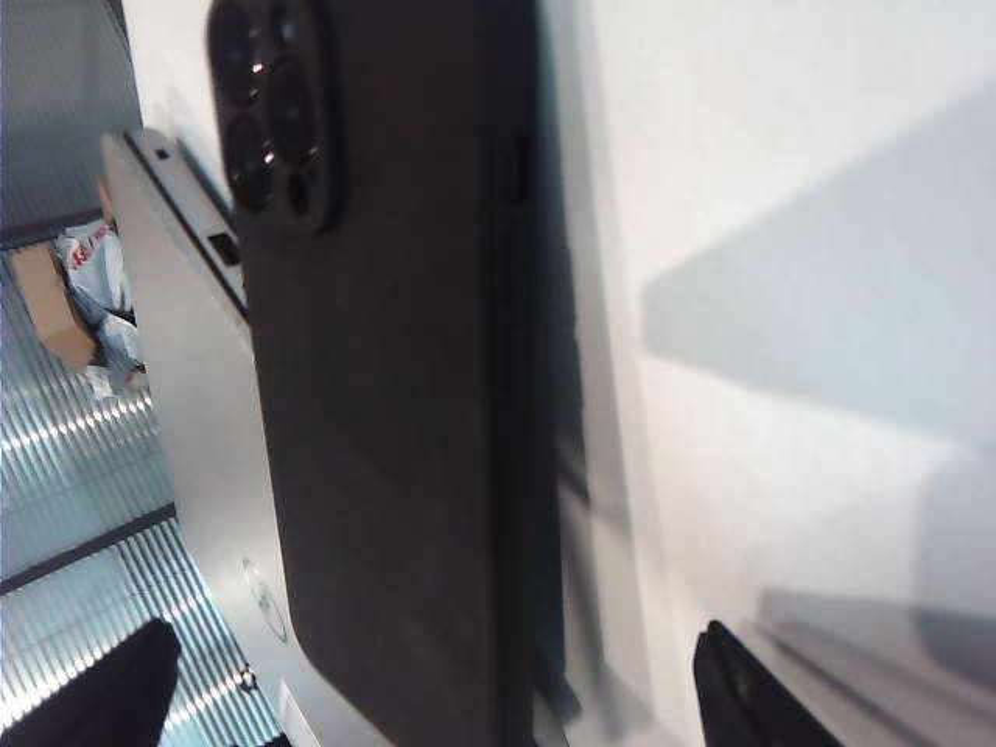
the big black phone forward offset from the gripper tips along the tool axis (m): 0.055
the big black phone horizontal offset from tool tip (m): left by 0.013
